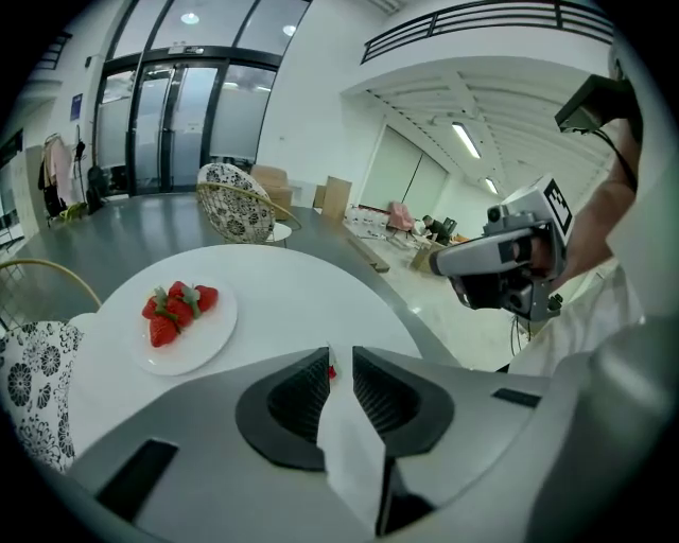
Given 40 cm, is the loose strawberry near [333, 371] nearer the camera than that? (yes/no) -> Yes.
